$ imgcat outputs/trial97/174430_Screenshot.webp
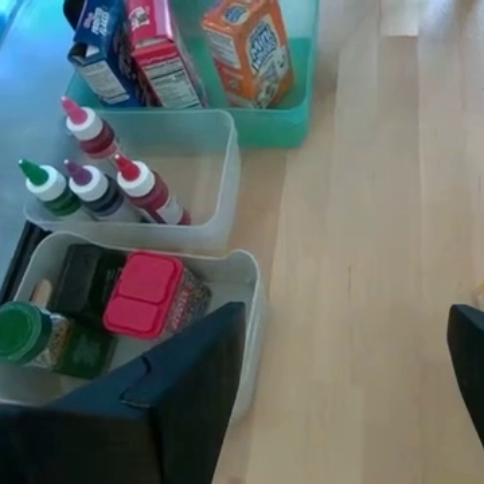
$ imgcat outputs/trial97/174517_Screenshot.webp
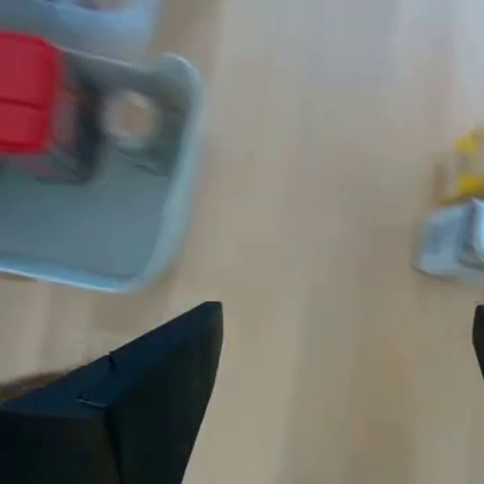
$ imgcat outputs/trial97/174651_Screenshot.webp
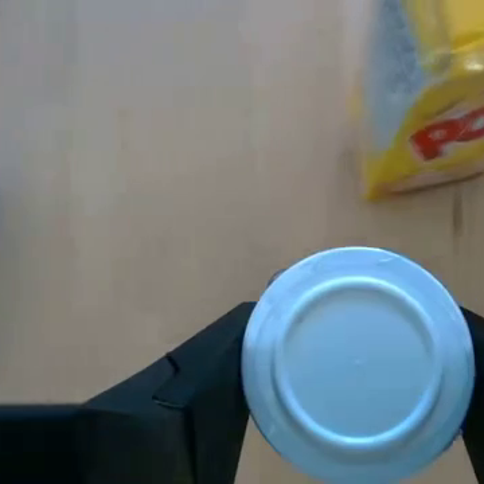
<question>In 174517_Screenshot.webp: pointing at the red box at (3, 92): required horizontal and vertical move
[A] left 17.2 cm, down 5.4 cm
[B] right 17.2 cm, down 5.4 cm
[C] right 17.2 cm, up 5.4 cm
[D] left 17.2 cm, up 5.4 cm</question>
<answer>D</answer>
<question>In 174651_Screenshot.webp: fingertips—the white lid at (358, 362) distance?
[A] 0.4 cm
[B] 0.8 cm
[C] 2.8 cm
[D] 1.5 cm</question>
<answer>C</answer>
